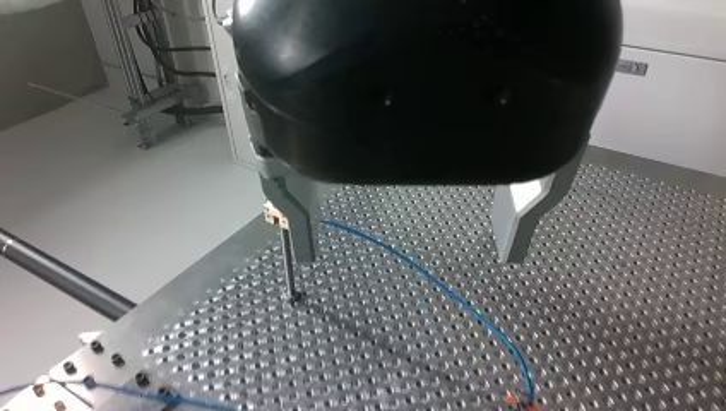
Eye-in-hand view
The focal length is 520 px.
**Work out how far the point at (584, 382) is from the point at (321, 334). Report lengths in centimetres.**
Around 25.2 centimetres.

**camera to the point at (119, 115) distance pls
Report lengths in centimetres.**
Roughly 251.8 centimetres.

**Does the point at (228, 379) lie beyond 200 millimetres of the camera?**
yes

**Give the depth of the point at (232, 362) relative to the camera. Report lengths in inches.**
Roughly 19.6 inches.

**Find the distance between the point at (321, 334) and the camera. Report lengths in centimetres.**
It's 52.4 centimetres away.

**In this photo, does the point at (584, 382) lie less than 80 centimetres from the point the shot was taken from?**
yes

